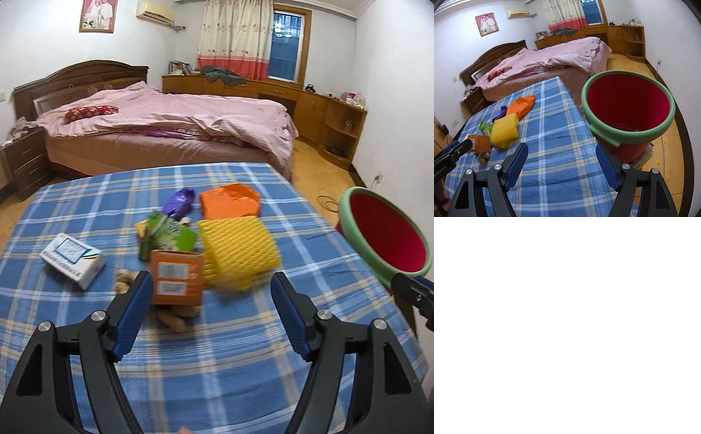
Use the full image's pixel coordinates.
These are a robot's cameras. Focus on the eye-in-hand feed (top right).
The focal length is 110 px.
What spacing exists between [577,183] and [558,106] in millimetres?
202

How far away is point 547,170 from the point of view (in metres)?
0.162

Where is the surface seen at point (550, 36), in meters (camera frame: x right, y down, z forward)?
(-0.492, -2.226, 2.875)

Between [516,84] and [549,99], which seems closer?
[549,99]

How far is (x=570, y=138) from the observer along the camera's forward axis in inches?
8.05

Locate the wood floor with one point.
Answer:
(668, 144)

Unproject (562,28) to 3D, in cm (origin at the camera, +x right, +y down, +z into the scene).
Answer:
(-11.8, -241.0, 270.2)

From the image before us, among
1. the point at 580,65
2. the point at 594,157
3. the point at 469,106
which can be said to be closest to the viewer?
the point at 594,157

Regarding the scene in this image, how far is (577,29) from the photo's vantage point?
8.694 feet

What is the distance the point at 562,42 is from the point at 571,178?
343.1 cm

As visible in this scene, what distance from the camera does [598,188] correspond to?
0.395ft

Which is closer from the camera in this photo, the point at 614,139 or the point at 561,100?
the point at 614,139

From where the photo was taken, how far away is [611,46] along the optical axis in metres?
2.418

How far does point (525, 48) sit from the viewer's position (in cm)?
263.2

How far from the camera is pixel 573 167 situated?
0.515 ft

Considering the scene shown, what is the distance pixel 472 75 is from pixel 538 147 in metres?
2.314

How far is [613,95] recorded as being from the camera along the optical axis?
0.354 meters
